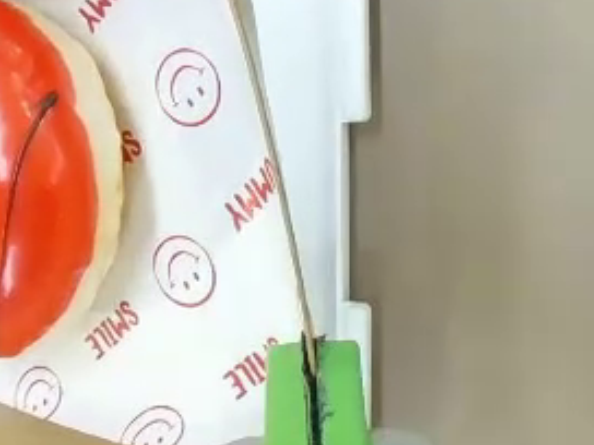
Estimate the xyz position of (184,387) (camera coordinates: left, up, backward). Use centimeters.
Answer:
(2.6, -3.9, -18.4)

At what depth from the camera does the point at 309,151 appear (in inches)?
17.52

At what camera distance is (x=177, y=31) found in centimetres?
16.6

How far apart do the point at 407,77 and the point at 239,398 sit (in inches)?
11.13

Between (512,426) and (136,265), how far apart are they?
30.4 centimetres

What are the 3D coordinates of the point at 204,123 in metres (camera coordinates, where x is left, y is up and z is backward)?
(0.020, 0.021, -0.169)

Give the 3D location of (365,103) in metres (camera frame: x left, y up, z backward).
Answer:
(-0.036, 0.062, -0.410)

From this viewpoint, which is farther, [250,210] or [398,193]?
[398,193]

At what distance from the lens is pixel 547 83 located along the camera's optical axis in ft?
1.298

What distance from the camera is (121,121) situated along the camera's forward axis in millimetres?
175

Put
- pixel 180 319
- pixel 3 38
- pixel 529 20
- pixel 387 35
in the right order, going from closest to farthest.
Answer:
pixel 3 38 → pixel 180 319 → pixel 529 20 → pixel 387 35

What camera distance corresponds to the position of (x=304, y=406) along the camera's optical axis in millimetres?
129

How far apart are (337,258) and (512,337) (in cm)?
10.5

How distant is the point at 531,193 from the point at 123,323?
0.277 metres

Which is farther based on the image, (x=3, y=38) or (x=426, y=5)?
(x=426, y=5)

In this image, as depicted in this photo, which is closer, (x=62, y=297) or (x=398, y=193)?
(x=62, y=297)

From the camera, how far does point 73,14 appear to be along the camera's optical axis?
174 millimetres

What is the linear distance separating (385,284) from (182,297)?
0.273 meters

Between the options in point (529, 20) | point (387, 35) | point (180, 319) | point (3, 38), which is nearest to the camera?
point (3, 38)

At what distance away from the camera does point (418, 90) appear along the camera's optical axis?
423 millimetres

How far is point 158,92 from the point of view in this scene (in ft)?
0.559

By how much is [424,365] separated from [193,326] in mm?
281

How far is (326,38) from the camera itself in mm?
435
